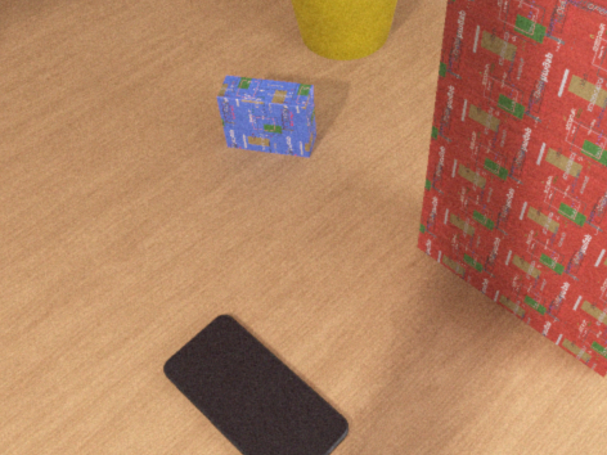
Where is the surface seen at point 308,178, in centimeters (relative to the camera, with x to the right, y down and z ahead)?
(0.5, -4.9, 68.0)

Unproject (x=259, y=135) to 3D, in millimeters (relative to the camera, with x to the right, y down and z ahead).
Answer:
(-44, -92, 684)

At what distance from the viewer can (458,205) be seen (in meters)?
0.534

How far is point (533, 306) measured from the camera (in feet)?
1.797

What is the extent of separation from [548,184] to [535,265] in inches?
3.44

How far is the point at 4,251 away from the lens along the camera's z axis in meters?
0.650

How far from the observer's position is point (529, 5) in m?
0.368

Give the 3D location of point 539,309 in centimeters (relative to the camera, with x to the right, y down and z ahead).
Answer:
(18.8, 6.5, 54.4)

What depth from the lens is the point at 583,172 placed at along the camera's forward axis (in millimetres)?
417

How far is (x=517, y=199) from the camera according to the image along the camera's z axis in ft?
1.570

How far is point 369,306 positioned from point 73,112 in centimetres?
39.9

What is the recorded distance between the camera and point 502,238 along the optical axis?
1.707 ft

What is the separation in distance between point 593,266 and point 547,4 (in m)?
0.192

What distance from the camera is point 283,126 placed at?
2.184 ft

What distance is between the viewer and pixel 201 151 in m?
0.710
